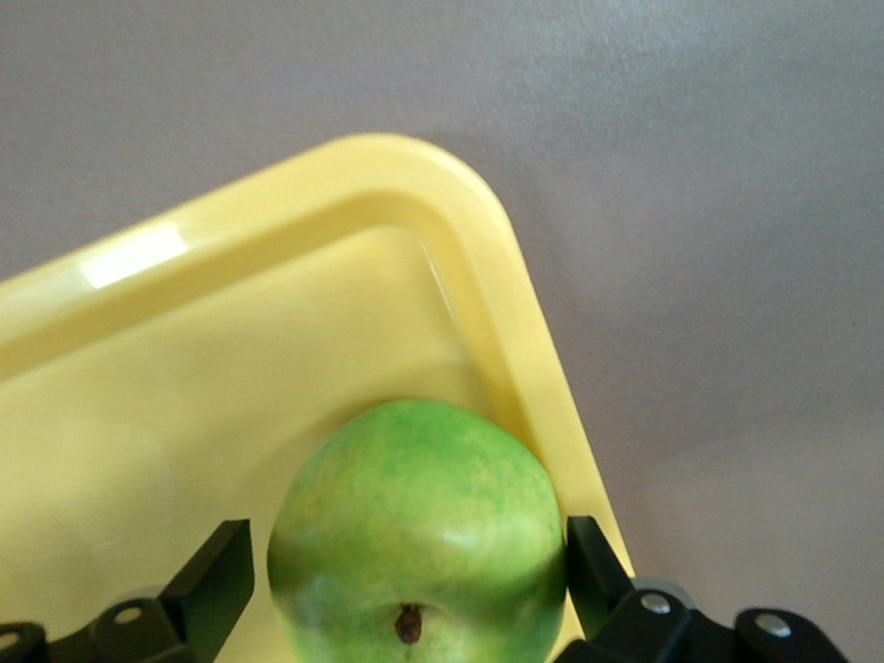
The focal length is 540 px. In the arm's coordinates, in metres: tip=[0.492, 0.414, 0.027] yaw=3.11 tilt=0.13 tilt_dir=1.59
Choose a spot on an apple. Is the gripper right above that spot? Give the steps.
Apple: at (416, 551)
Where the gripper would land: (409, 528)
Gap right in the image ≈ 0.004 m
Gap up in the image ≈ 0.022 m, after correcting for the viewing angle (in raw pixels, the point is below the landing spot)
Image right, in the arm's axes = (cos(yaw), sin(yaw)) = (cos(3.11), sin(3.11)) = (-1.000, 0.032)
Image up, in the arm's axes = (-sin(yaw), cos(yaw)) = (-0.032, -1.000)
Move = gap right · image right + gap up · image up = 0.004 · (-1.000, 0.032) + 0.022 · (-0.032, -1.000) = (-0.005, -0.022) m
Goal = tip + move = (0.492, 0.414) + (-0.005, -0.022) = (0.487, 0.392) m
Distance to move = √((-0.005)² + (-0.022)²) = 0.023 m
Lined up (within 0.02 m)? 0.023 ≥ 0.02, so no
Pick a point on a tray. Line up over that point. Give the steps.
Tray: at (185, 355)
Where the gripper would land: (409, 528)
Gap right in the image ≈ -0.073 m
Gap up in the image ≈ 0.050 m
Image right, in the arm's axes = (cos(yaw), sin(yaw)) = (cos(3.11), sin(3.11)) = (-1.000, 0.032)
Image up, in the arm's axes = (-sin(yaw), cos(yaw)) = (-0.032, -1.000)
Move = gap right · image right + gap up · image up = -0.073 · (-1.000, 0.032) + 0.050 · (-0.032, -1.000) = (0.071, -0.052) m
Goal = tip + move = (0.492, 0.414) + (0.071, -0.052) = (0.563, 0.362) m
Distance to move = √(0.071² + (-0.052)²) = 0.088 m
Lined up before moving (within 0.02 m)? 0.088 ≥ 0.02, so no
